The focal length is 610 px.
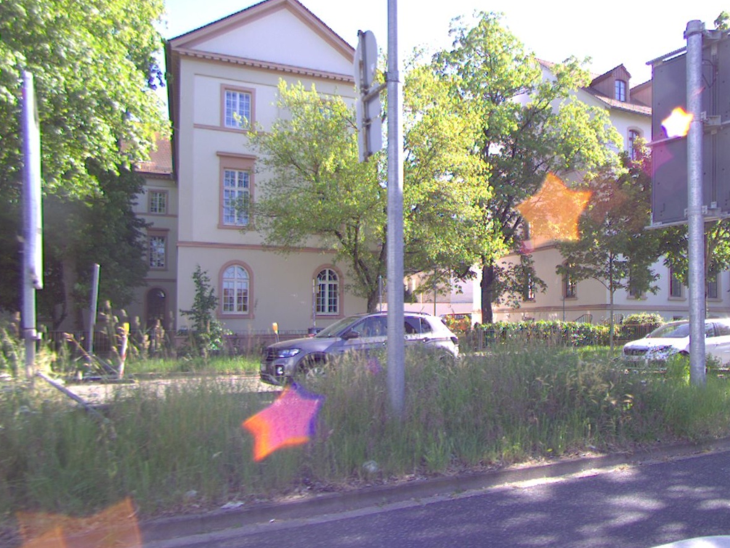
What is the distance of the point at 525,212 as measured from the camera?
3873 centimetres

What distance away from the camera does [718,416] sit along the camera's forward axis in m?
6.54

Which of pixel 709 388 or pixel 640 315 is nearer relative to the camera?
pixel 709 388

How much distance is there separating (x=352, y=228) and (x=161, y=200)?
31.4 m

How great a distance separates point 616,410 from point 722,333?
38.2 ft

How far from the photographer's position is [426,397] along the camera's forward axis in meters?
5.69

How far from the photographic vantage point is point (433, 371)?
686 cm

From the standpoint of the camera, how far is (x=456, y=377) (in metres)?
6.51

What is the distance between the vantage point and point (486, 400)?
5.99 metres

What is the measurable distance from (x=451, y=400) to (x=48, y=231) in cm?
2890

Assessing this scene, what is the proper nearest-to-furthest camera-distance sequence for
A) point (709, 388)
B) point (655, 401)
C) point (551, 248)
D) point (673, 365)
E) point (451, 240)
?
point (655, 401)
point (709, 388)
point (673, 365)
point (451, 240)
point (551, 248)

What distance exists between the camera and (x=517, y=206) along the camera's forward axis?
127 feet

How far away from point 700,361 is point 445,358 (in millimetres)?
5833

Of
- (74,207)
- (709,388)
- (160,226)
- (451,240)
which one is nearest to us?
(709,388)

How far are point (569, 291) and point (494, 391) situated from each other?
3318cm

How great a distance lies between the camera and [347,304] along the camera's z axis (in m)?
29.0

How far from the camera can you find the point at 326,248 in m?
28.9

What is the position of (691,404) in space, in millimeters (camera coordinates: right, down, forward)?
(3776, 1455, 6543)

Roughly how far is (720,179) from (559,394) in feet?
15.7

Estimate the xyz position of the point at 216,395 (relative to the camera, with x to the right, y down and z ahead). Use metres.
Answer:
(-1.19, 0.96, 5.14)

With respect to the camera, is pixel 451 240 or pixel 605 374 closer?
pixel 605 374

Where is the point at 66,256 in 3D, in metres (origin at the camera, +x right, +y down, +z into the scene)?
(-11.76, -0.61, 26.23)

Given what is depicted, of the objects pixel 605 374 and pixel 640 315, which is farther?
pixel 640 315
